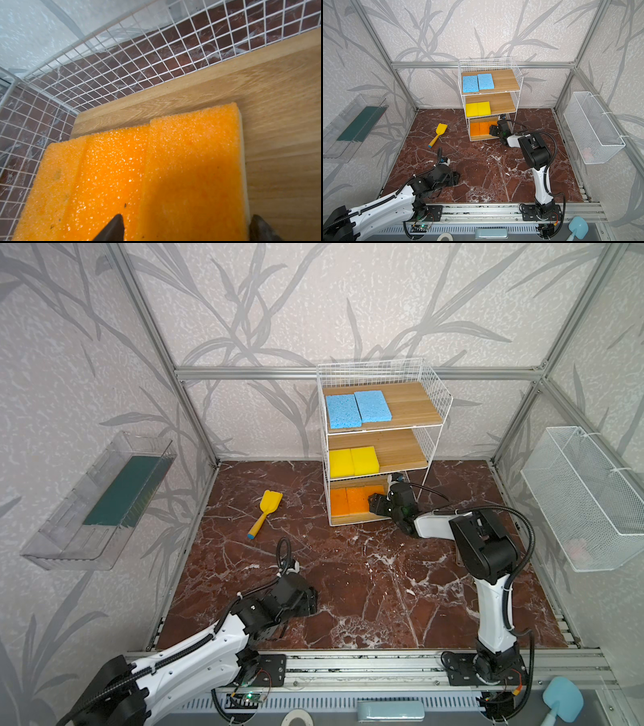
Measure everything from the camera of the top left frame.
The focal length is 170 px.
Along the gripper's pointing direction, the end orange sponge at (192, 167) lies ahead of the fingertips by 25 millimeters.
